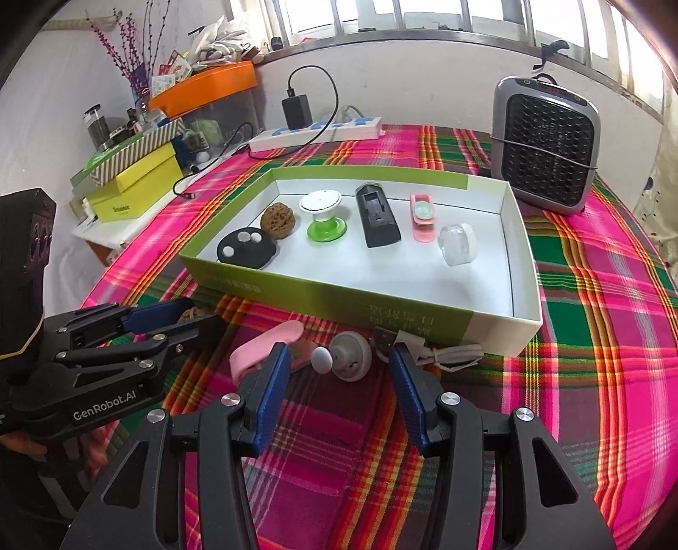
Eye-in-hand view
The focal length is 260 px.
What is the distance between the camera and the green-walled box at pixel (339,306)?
14.0 cm
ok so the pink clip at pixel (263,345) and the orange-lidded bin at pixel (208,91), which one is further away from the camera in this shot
the orange-lidded bin
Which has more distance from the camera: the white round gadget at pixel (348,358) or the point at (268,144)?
the point at (268,144)
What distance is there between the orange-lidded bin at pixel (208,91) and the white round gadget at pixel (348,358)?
58.1 cm
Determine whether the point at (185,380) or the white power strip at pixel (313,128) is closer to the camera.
the point at (185,380)
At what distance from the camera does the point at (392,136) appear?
38.9 cm
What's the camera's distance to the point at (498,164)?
20.5 cm
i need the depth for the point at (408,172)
20.9 cm
